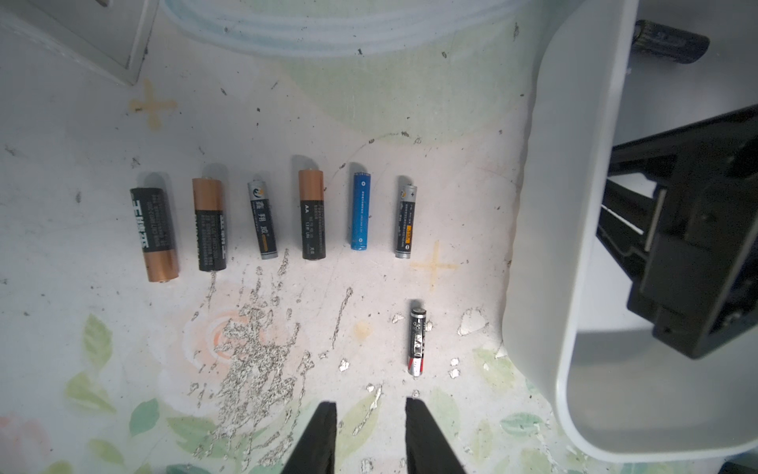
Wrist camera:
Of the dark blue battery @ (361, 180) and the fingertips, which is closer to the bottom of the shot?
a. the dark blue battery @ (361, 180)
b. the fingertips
b
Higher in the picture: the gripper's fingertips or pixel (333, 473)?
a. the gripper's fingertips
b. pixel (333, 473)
a
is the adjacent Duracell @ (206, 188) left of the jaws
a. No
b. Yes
b
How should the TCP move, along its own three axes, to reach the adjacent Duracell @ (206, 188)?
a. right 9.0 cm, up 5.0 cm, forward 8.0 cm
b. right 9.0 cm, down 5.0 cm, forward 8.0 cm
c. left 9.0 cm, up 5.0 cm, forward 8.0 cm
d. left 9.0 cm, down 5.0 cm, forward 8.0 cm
c
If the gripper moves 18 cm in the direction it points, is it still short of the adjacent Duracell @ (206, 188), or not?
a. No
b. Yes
a
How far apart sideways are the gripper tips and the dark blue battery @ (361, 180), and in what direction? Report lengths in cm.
left 0.6 cm
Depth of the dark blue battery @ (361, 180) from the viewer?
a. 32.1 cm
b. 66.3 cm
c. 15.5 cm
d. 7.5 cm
c
